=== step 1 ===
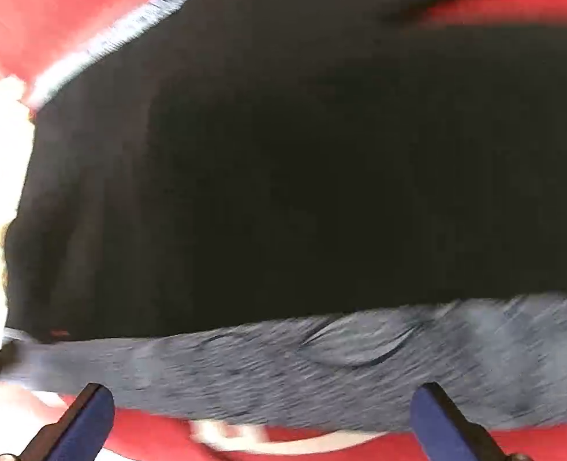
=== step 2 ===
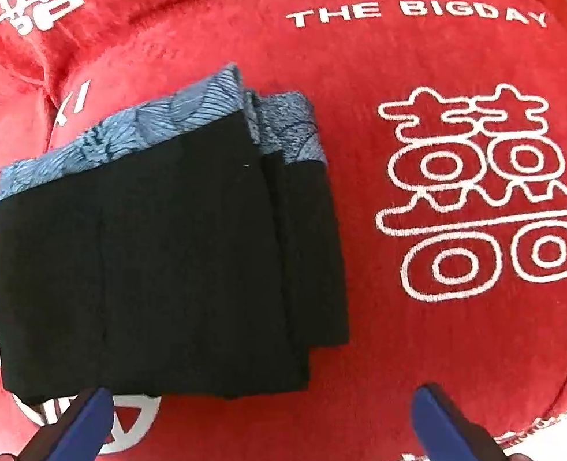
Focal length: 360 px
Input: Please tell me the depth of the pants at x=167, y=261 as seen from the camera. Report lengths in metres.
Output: 0.194
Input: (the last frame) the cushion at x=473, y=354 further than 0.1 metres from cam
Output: Yes
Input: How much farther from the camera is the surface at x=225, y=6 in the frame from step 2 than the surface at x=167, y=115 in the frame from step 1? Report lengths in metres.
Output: 0.118
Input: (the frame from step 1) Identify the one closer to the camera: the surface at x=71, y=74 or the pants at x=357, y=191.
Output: pants at x=357, y=191
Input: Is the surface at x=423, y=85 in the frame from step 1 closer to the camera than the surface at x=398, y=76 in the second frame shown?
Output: Yes
